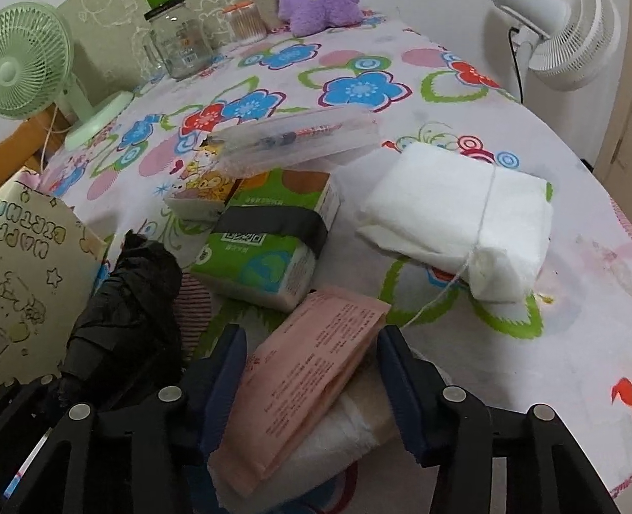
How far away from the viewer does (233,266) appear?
0.14 m

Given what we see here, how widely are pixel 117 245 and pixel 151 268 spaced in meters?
0.12

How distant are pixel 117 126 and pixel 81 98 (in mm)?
156

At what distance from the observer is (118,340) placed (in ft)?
0.33

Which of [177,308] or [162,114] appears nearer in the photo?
[177,308]

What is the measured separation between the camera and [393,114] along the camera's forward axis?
0.716 ft

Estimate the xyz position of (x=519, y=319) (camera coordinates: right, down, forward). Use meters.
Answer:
(0.089, 0.027, 0.115)

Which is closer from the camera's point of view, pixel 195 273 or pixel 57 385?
pixel 57 385

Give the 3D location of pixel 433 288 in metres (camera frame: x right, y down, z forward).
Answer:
(0.053, 0.014, 0.135)

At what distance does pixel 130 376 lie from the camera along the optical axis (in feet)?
0.32

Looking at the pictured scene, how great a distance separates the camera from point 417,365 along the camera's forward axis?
0.09m

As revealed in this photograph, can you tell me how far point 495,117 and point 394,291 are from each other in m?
0.16

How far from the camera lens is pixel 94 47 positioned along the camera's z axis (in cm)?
42.7

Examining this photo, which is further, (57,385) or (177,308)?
(177,308)

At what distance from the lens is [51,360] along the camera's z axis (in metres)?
0.14

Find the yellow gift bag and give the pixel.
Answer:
[14,292]

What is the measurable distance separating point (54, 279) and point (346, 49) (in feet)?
1.25

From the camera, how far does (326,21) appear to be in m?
0.39
